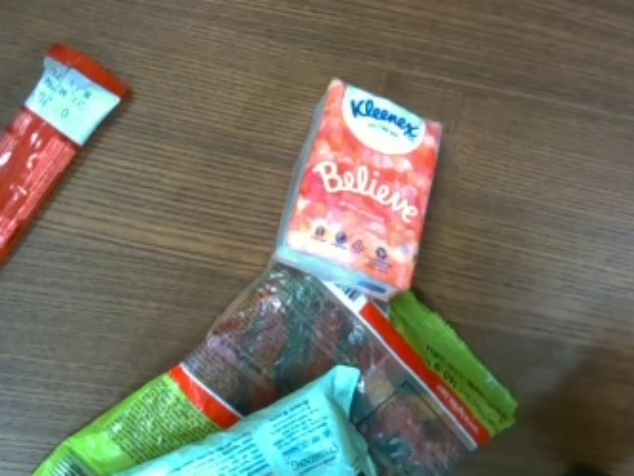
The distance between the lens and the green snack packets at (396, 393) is 26.2 centimeters.
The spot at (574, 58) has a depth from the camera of 30.2 centimeters.
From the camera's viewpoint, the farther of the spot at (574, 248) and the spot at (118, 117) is the spot at (574, 248).
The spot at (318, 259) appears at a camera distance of 23.3 centimeters.
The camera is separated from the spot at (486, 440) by 28.0 centimeters.
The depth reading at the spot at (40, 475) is 24.6 centimeters.
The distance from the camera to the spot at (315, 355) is 25.6 centimeters.
